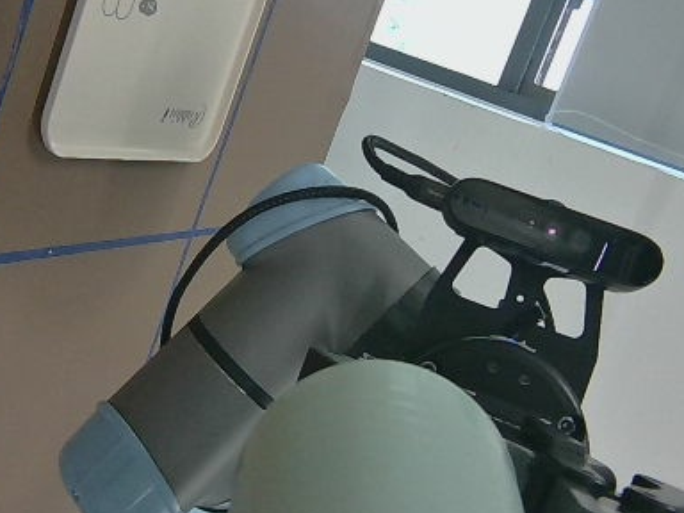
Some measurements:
Query: How far would I have to move to get from pixel 633,278 to pixel 293,129 in a straight line (meters)? Use a full sentence.
Result: The 3D distance between pixel 633,278 and pixel 293,129 comes to 0.876 m.
Query: please estimate depth for pixel 633,278
Use meters. Use a full sentence.
Result: In camera coordinates, pixel 633,278 has a depth of 0.335 m.
Query: What is the distance between the camera and pixel 569,250 (meters)? Use a full sentence.
Result: Pixel 569,250 appears at a camera distance of 0.341 m.
